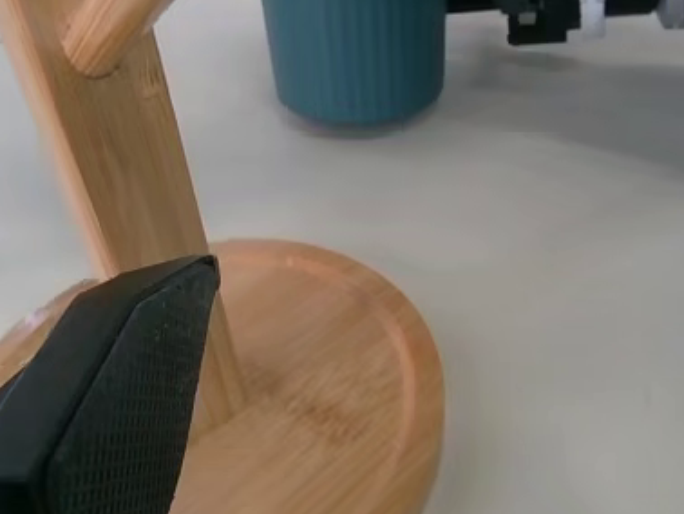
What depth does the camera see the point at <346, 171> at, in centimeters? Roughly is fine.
28 cm

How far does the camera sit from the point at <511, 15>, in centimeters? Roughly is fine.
31 cm

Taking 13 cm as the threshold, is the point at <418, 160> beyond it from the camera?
yes

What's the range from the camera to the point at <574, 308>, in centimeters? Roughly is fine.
21 cm

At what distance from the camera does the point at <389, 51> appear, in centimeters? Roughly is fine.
28 cm

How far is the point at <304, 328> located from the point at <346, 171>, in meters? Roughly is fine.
0.10 m

